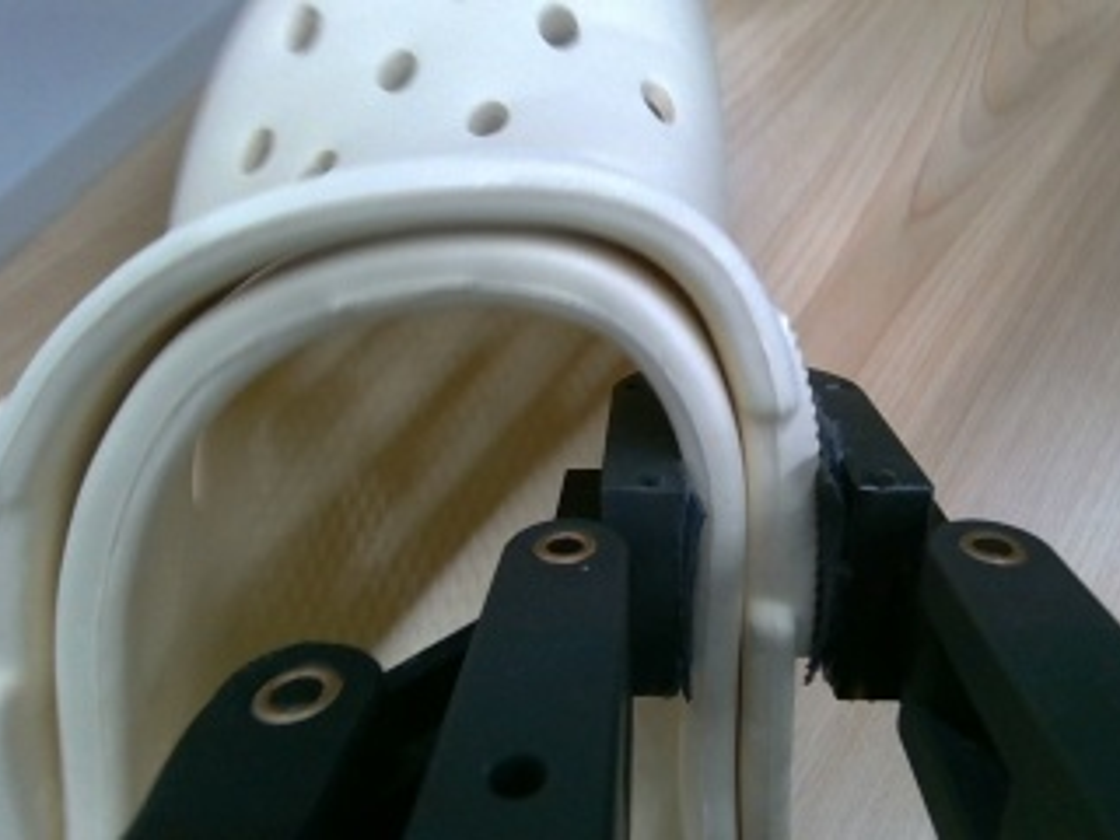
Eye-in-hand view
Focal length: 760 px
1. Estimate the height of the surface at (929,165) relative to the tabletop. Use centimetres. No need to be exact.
0 cm
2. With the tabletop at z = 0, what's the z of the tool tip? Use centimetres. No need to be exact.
6 cm
